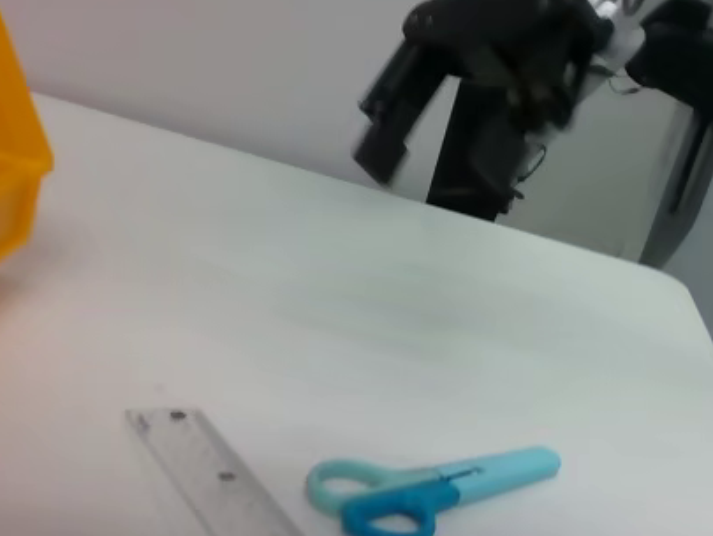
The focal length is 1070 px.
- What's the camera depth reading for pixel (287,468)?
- 404 mm.
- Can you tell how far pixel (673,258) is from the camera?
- 2019 mm.
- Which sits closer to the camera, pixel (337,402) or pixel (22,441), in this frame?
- Pixel (22,441).
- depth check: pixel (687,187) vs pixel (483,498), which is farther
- Pixel (687,187).
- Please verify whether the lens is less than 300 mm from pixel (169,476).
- No.
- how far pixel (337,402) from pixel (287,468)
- 62 mm.
